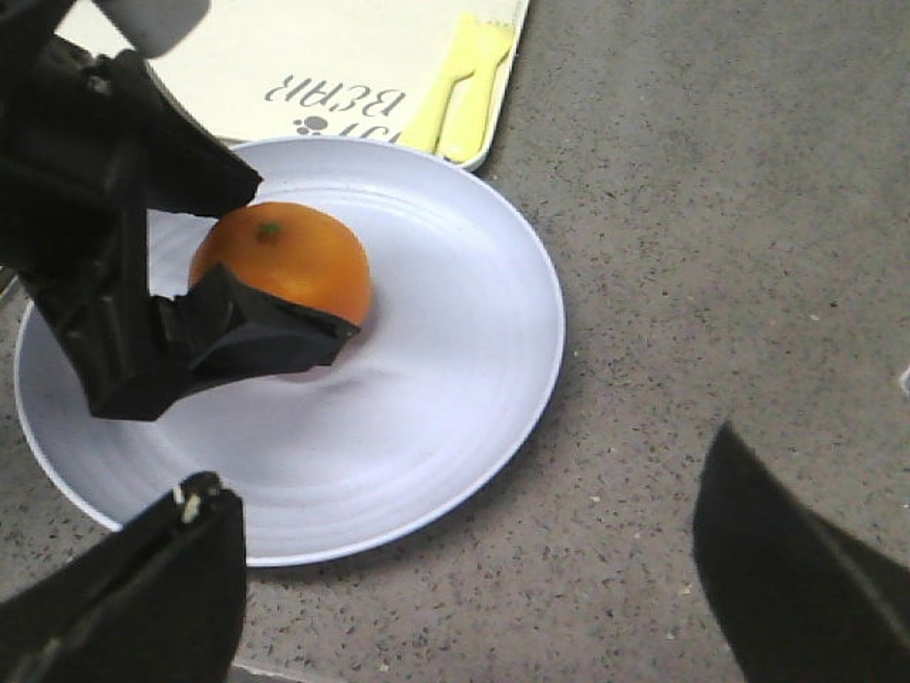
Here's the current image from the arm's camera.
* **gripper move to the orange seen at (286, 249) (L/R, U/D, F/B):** left 2.7 inches, up 0.1 inches, forward 6.6 inches
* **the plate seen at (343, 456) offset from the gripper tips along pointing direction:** 6.0 inches
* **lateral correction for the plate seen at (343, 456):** left 1.9 inches
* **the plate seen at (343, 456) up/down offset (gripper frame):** down 3.2 inches
